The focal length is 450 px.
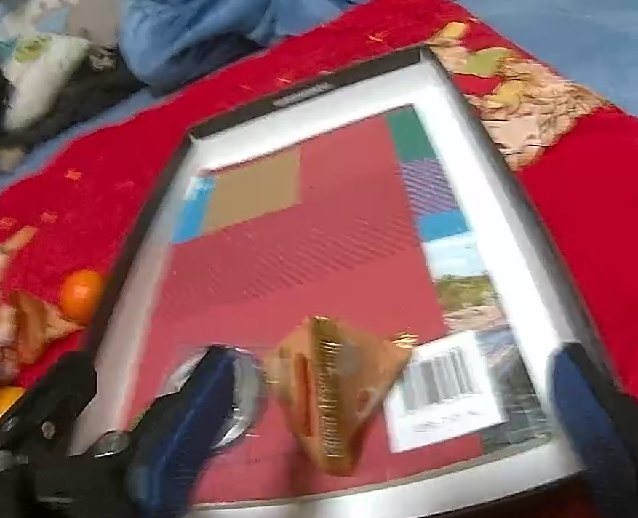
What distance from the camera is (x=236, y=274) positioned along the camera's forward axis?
0.244 metres

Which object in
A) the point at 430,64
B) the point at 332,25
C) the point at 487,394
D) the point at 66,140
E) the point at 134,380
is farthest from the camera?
the point at 66,140

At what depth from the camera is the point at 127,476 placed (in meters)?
0.074

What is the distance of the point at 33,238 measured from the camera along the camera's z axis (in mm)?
458

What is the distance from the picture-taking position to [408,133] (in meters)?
0.279

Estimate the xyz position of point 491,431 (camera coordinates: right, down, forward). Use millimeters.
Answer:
(53, 56, 128)

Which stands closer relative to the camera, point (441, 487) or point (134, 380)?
point (441, 487)

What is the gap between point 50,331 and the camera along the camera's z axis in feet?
0.918

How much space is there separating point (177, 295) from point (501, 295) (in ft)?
0.582

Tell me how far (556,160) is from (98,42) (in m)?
1.293

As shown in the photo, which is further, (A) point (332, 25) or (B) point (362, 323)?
(A) point (332, 25)

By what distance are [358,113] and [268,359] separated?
0.208 metres

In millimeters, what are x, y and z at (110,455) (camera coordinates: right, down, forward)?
(-44, 40, 78)

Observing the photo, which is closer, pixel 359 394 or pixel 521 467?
pixel 521 467

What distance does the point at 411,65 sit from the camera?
0.315 metres

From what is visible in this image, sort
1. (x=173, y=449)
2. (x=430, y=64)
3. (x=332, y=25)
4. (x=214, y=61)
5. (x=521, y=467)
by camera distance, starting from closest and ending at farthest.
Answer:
(x=173, y=449) < (x=521, y=467) < (x=430, y=64) < (x=332, y=25) < (x=214, y=61)

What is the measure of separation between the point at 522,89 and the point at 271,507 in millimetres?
284

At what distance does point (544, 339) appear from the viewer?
142 mm

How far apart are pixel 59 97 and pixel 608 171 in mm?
1250

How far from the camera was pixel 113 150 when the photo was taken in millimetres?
547

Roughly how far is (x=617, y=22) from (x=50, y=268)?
62.3cm

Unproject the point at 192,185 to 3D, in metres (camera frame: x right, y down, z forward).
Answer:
(-0.100, -0.056, 0.339)

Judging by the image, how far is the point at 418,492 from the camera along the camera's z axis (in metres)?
0.124
